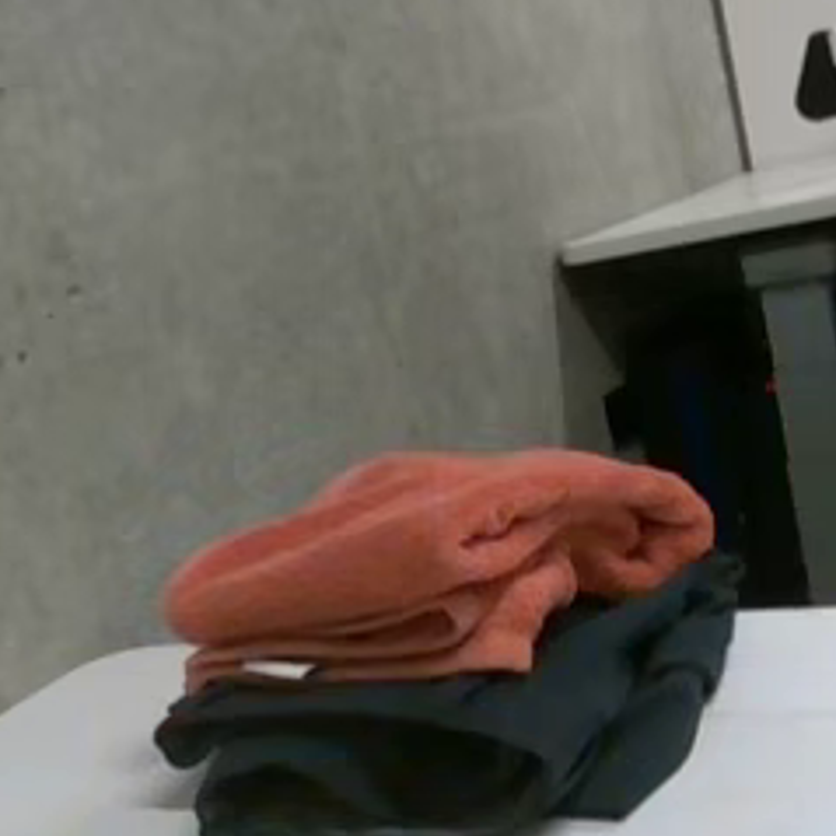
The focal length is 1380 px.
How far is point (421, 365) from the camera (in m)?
1.407
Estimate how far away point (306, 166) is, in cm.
126.0
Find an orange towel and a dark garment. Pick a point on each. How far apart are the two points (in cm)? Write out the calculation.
Orange towel: pixel (428, 568), depth ≈ 54.1 cm
Dark garment: pixel (459, 760), depth ≈ 53.8 cm
Gap across the image ≈ 7.6 cm
Depth gap = 54.1 − 53.8 = 0.3 cm
Total distance = √(gap across the image² + depth gap²) = √(7.6² + 0.3²) = 7.6 cm
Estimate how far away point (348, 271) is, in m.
1.301
